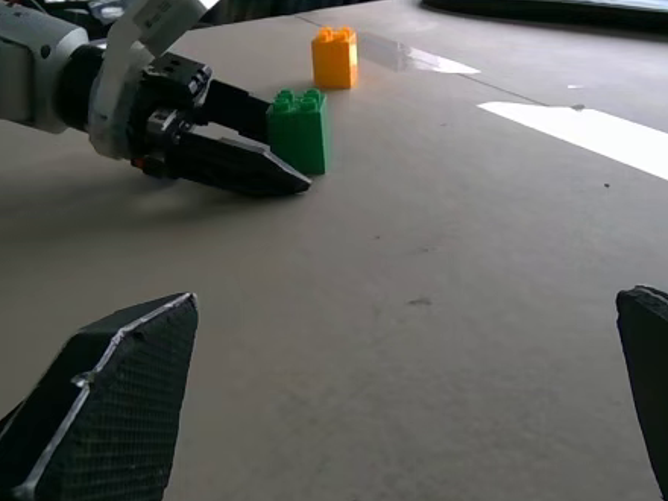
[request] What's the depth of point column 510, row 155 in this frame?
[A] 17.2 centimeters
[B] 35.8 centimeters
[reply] [B] 35.8 centimeters
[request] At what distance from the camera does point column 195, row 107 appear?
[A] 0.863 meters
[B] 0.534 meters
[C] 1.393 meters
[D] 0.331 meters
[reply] [D] 0.331 meters
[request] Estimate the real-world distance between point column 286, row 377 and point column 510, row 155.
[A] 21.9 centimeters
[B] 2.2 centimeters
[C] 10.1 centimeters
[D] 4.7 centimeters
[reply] [A] 21.9 centimeters
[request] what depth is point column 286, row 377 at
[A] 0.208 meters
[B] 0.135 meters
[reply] [A] 0.208 meters
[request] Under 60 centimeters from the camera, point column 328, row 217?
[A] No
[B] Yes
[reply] [B] Yes
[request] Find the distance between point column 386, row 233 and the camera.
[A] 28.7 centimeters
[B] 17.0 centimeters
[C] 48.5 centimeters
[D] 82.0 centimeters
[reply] [A] 28.7 centimeters
